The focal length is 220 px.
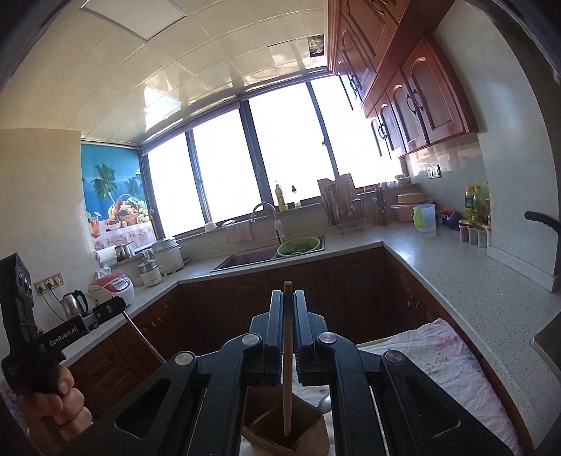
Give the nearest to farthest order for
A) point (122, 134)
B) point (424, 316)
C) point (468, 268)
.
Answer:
point (468, 268) → point (424, 316) → point (122, 134)

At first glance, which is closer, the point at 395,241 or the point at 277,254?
the point at 395,241

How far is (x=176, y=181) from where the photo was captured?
206.9 centimetres

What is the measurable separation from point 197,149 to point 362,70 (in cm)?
173.2

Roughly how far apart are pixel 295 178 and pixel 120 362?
1907mm

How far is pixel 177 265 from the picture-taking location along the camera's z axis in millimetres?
1763

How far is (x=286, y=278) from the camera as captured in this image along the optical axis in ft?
4.239

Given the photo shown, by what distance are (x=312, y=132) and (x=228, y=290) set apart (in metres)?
1.504

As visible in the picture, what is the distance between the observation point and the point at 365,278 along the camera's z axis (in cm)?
121.0

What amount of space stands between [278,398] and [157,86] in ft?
6.244

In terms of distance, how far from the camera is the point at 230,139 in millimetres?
1903

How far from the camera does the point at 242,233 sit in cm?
183.8

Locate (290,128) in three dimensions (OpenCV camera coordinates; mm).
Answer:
(50, -1031, 1791)

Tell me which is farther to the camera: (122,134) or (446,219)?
(122,134)

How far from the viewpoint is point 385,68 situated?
0.702m

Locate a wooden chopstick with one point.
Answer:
[288, 379]

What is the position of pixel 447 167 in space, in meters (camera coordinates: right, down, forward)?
(1.010, -0.457, 1.009)

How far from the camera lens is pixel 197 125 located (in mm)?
1867
